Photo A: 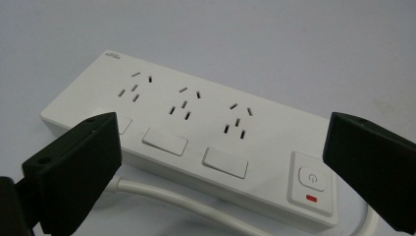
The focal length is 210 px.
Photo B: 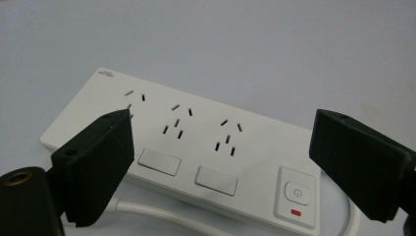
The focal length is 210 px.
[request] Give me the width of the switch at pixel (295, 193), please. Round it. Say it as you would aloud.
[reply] one centimetre
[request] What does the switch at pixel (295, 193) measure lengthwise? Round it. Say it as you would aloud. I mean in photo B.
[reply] two centimetres
